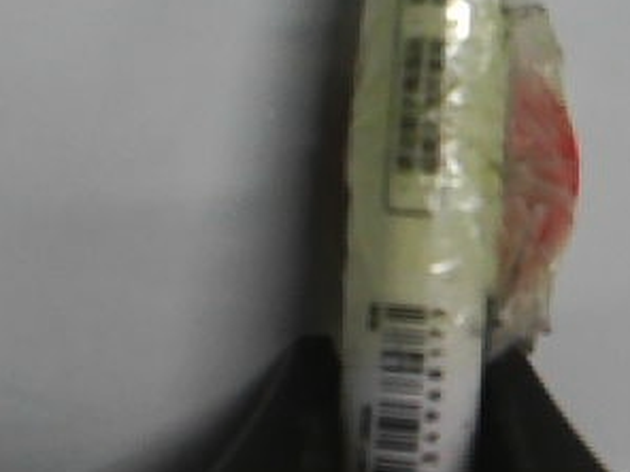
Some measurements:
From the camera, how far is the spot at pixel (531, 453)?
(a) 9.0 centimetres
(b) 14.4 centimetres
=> (a) 9.0 centimetres
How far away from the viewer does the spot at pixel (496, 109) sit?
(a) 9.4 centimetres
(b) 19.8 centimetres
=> (a) 9.4 centimetres
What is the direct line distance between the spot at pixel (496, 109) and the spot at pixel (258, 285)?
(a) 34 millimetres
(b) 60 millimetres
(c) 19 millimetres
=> (a) 34 millimetres
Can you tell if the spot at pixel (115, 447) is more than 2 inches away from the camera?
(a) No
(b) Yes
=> (b) Yes
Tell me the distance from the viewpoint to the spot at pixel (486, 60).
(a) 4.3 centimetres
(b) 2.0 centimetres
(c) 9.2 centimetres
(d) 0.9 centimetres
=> (c) 9.2 centimetres
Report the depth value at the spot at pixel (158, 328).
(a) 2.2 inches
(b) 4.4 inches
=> (b) 4.4 inches
